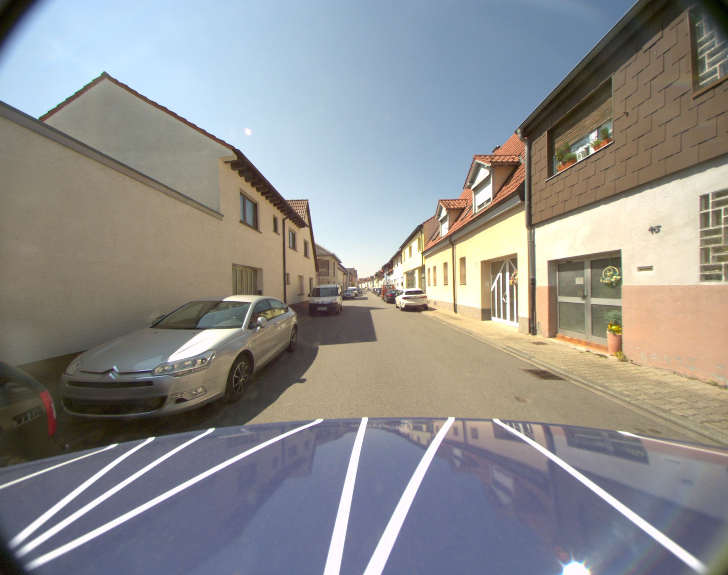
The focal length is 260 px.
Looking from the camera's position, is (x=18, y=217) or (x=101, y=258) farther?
(x=101, y=258)

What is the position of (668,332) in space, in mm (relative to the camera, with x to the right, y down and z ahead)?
(4798, 656, 4041)

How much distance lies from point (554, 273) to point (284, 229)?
41.4ft

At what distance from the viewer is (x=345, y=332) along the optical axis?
946 cm

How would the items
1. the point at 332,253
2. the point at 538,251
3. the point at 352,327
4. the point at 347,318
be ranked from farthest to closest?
the point at 332,253 → the point at 347,318 → the point at 352,327 → the point at 538,251

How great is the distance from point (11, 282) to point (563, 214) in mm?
9804

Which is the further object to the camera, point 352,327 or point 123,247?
point 352,327

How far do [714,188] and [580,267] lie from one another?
259 cm

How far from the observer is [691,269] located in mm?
3747

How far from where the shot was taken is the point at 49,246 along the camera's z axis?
3.72m

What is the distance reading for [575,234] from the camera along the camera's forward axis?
227 inches

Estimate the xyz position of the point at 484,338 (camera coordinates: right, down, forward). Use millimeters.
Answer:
(3770, 1513, 8122)

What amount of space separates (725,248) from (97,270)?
938 centimetres

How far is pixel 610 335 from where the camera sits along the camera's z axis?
196 inches

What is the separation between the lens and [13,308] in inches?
131

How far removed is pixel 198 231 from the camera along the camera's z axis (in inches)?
276

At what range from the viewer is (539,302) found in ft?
23.1

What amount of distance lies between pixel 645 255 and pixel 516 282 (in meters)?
4.07

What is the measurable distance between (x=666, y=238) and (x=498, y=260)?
498 centimetres

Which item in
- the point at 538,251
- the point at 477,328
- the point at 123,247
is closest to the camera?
the point at 123,247

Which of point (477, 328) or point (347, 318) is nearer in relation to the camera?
point (477, 328)

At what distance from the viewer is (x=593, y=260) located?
535cm

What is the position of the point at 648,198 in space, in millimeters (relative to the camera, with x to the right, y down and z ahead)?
(4758, -1538, 4295)
